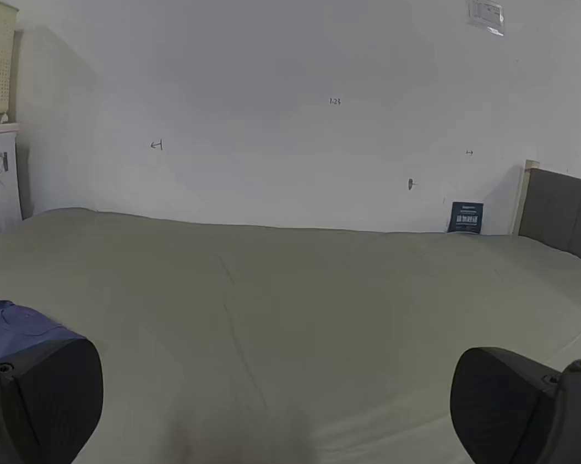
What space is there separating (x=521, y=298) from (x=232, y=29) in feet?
4.01

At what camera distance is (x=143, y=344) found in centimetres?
44.9

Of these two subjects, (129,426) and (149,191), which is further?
(149,191)

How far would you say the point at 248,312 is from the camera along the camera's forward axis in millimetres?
580

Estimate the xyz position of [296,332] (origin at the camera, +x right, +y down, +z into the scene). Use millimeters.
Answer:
(11, 177, 535)

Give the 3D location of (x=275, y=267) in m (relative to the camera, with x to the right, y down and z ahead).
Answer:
(-0.037, 0.090, 0.784)

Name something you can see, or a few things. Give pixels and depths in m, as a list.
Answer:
- olive-sheeted bed (265,304): 0.614 m

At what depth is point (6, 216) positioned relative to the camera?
2.827ft

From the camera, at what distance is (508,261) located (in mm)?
867

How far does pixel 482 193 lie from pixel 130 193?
1.47 m

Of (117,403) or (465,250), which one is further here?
(465,250)

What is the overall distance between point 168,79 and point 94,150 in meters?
0.40

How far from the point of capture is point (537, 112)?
112.0 centimetres

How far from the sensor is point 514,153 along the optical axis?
46.15 inches

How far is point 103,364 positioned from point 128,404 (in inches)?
3.58

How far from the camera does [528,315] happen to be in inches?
22.57

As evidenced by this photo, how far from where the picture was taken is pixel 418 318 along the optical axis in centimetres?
59.1

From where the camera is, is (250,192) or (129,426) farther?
(250,192)
